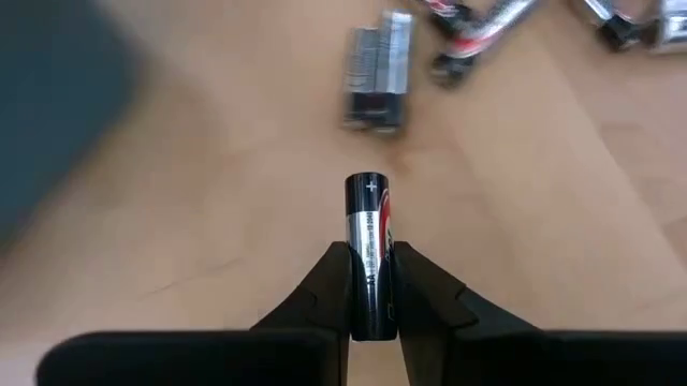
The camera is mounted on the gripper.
If the image is covered over from the top downward, is the stray battery @ (380, 54) hidden before the slim dark cylindrical battery @ (370, 240)?
yes

To crop the stray battery @ (380, 54) out of the photo while keeping the slim dark cylindrical battery @ (370, 240), which edge should you trim from: top or bottom?
top

